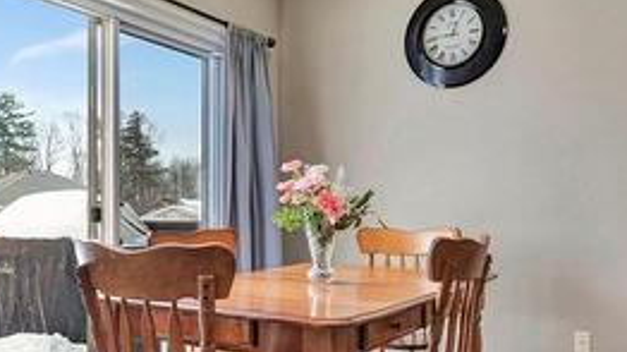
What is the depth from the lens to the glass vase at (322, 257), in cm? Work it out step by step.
Edges: (317, 228), (317, 280)
True size parallel to the image plane ~ 19.3 cm
Apparent size = 280 - 228 = 52 px
Focal length ~ 590 px
Distance from the camera = focal length * true size / apparent size = 590 * 19.3 / 52 = 219.0 cm
